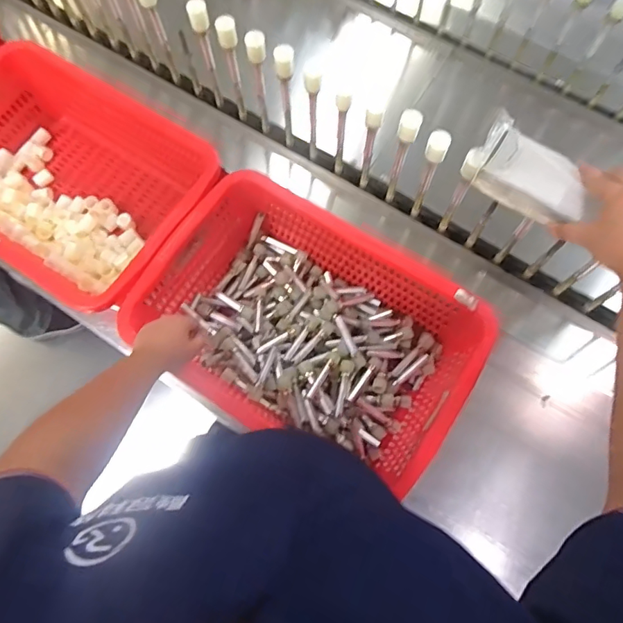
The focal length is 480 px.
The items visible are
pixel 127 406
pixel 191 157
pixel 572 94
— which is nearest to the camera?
pixel 127 406

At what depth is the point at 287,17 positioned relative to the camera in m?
0.991

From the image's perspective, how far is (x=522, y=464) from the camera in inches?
33.67

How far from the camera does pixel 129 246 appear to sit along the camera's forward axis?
92.4cm

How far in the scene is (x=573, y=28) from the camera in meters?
0.749

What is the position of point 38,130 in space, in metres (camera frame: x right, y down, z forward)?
(-0.568, -0.378, 1.005)

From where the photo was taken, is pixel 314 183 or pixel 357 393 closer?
pixel 357 393

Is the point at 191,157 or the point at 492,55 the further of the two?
the point at 191,157

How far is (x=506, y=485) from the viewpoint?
2.830 feet

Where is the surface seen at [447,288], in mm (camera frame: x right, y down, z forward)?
(211, -35, 746)

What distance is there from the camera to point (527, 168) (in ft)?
1.797

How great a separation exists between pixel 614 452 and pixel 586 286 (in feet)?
1.126

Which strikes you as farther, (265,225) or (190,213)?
(265,225)

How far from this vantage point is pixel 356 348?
0.831 m

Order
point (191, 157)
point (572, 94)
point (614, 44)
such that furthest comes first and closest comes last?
1. point (191, 157)
2. point (572, 94)
3. point (614, 44)

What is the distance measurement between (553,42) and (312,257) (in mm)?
527

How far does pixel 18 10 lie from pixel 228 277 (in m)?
0.741

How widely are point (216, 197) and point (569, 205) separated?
525 mm

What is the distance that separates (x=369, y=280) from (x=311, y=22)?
0.569 meters

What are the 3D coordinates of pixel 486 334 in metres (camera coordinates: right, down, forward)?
(0.258, 0.034, 0.712)

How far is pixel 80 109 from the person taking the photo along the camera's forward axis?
1.021 m

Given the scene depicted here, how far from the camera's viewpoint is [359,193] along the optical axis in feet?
2.717

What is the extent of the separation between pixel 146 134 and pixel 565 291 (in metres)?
0.838
